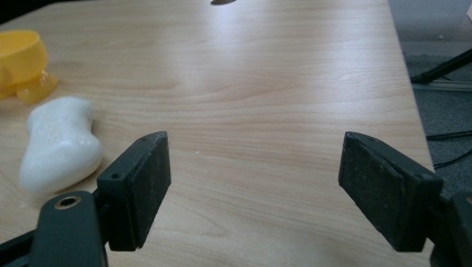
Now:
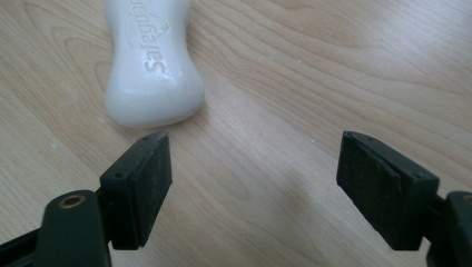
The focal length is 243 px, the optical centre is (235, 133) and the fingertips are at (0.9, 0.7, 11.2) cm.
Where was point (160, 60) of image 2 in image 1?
[59, 134]
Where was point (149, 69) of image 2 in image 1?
[51, 142]
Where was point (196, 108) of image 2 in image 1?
[94, 158]
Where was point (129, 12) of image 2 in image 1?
[40, 119]
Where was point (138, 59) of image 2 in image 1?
[43, 139]
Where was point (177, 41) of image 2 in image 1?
[76, 123]
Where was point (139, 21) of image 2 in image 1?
[46, 120]
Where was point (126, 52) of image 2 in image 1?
[34, 139]
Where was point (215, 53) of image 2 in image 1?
[117, 130]
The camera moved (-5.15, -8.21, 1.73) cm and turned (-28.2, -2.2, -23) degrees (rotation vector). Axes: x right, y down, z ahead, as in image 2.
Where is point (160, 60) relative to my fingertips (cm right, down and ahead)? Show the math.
Same point in image 1: (59, 134)
Lens distortion: small
With the camera's turn undone = (59, 134) rotated by (28.2, 2.2, 23) degrees = (80, -77)
Shift in y = -77 - 60 = -137 px
Pixels from centre = -77 - 133 = -210 px
Depth = (focal length · move down - pixels from centre · move ahead) / shift = (243 · (-8.21) - (-210) · 1.73) / (-137) = (-1995.03 - (-363.3)) / (-137) = -1631.73 / (-137) = 11.9 cm
Right of the camera = (x - centre x) · depth / focal length = (160 - 235) · 11.9 / 243 = -3.7 cm
Down from the camera = (y - centre y) · depth / focal length = (60 - 133) · 11.9 / 243 = -3.6 cm
From the fingertips = (right, down, depth) - fingertips = (-3.7, -3.6, 11.9) - (0.9, 0.7, 11.2) = (-4.6, -4.3, 0.7) cm
Between the fingers? no
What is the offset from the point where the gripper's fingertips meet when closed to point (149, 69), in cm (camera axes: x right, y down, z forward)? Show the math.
Same point in image 1: (51, 142)
Lens distortion: small
With the camera's turn undone = (51, 142) rotated by (28.2, 2.2, 23) degrees = (70, -70)
Shift in y = -70 - 69 = -139 px
Pixels from centre = -70 - 133 = -203 px
Depth = (focal length · move down - pixels from centre · move ahead) / shift = (243 · (-8.21) - (-203) · 1.73) / (-139) = (-1995.03 - (-351.19)) / (-139) = -1643.84 / (-139) = 11.8 cm
Right of the camera = (x - centre x) · depth / focal length = (149 - 235) · 11.8 / 243 = -4.2 cm
Down from the camera = (y - centre y) · depth / focal length = (69 - 133) · 11.8 / 243 = -3.1 cm
From the fingertips = (right, down, depth) - fingertips = (-4.2, -3.1, 11.8) - (0.9, 0.7, 11.2) = (-5.1, -3.8, 0.6) cm
Between the fingers? no
